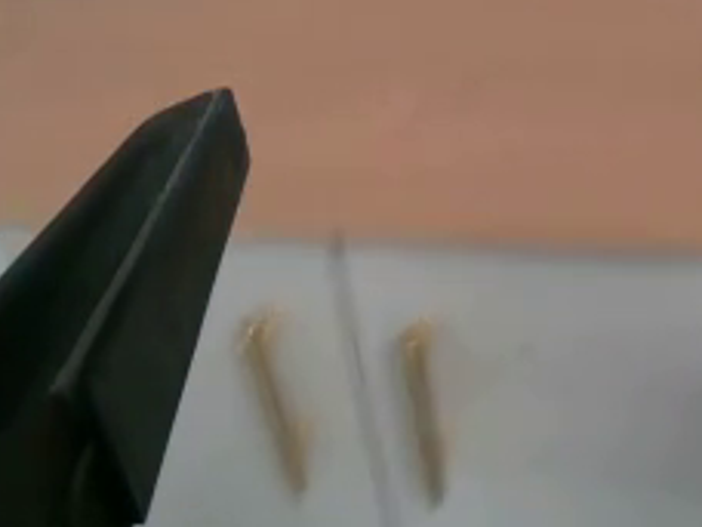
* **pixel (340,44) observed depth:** 53 cm.
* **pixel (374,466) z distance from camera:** 61 cm.
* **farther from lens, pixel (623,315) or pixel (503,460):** Pixel (503,460).
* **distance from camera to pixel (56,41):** 56 cm.
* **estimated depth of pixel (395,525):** 67 cm.
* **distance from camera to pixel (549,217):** 42 cm.
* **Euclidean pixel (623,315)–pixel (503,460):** 16 cm.
